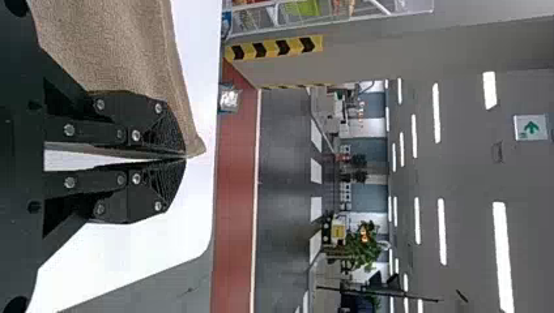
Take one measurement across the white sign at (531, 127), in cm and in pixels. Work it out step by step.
Physical size ≈ 22.1 cm
Endpoints: (531, 115), (531, 140)
Size in the image = 140 − 115 = 25 px
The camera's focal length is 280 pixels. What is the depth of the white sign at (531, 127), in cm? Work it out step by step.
Distance = focal length × physical size / size in the image = 280 × 22.1 / 25 = 247.5 cm
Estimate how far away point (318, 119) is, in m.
7.600
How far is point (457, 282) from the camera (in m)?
4.757
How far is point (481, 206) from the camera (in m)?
3.853
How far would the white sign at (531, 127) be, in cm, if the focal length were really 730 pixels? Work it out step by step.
Distance = focal length × physical size / size in the image = 730 × 22.1 / 25 = 645.3 cm
